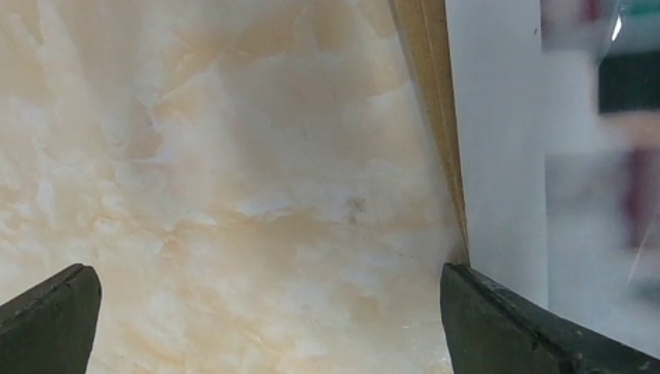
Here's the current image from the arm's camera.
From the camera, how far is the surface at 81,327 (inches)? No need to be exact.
5
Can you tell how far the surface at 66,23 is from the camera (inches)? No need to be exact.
6
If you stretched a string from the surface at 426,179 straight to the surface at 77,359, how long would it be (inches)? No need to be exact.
3
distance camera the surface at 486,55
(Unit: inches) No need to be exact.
5
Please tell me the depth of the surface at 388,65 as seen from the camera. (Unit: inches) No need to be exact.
5
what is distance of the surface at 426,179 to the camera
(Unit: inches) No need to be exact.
6
